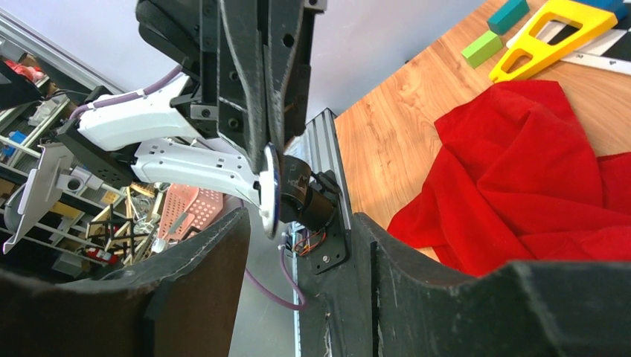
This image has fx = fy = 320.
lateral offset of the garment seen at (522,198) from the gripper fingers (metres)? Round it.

right by 0.21 m

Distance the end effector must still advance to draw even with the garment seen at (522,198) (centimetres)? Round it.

approx. 10 cm

